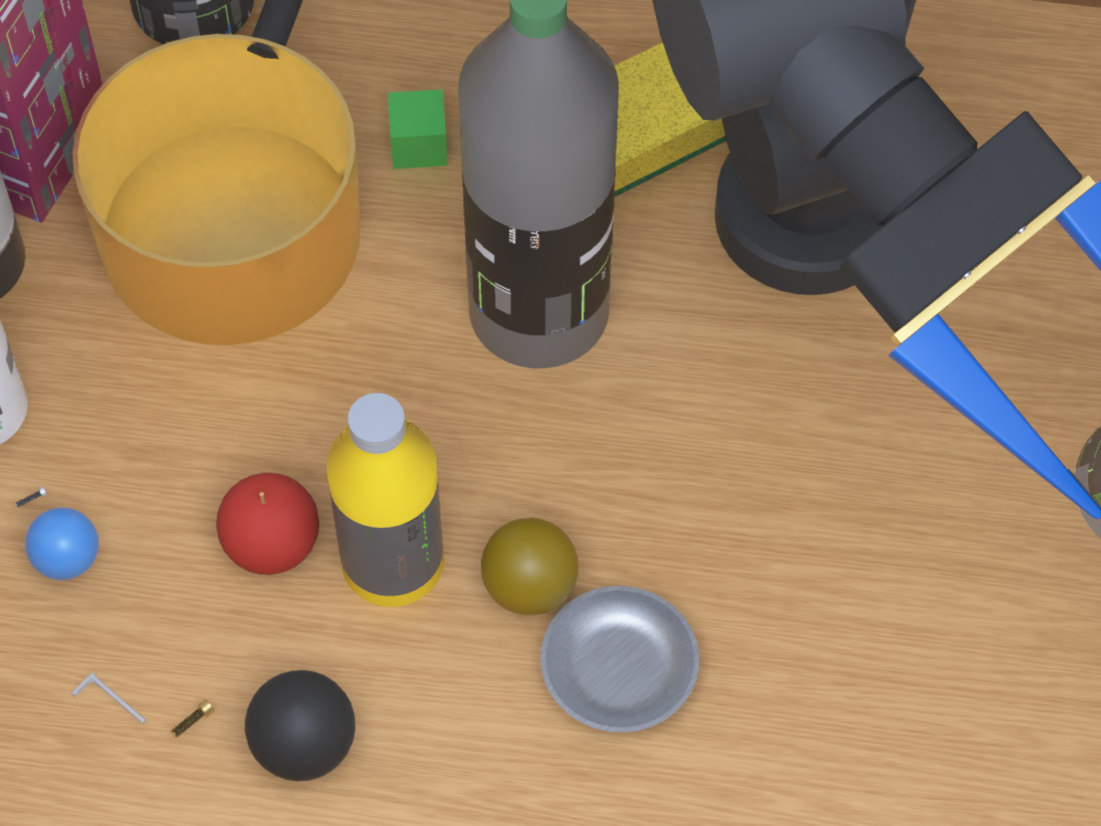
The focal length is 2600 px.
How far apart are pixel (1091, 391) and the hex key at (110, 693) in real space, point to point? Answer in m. About 0.62 metres apart.
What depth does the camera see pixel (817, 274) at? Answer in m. Roughly 1.60 metres.
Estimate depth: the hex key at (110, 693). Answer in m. Depth: 1.49 metres.
